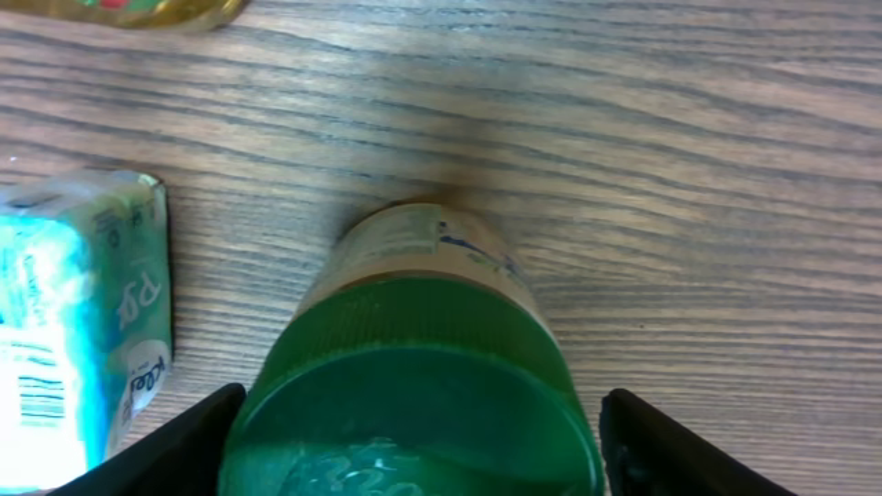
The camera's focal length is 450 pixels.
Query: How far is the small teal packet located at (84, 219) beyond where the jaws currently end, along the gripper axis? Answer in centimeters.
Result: Close to 2.5 cm.
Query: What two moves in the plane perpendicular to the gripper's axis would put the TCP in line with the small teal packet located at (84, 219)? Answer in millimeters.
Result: You'd move 83 mm to the left and 33 mm up.
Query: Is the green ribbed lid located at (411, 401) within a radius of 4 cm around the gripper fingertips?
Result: yes
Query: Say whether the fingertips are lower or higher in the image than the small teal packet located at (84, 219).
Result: The fingertips are lower in the image.
